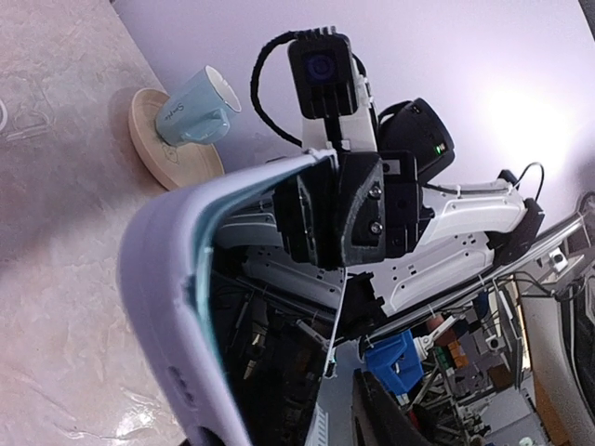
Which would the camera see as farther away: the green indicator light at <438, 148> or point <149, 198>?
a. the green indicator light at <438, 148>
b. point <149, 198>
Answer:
b.
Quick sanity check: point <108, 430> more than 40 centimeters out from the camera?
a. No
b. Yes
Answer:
a.
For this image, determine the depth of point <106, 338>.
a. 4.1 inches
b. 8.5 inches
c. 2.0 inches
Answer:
b.
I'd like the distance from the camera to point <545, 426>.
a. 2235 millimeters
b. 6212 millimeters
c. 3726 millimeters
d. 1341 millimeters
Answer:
a.
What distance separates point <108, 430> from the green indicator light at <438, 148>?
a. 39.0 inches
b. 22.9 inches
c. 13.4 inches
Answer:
c.
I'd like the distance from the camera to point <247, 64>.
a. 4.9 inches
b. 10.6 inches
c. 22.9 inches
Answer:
c.
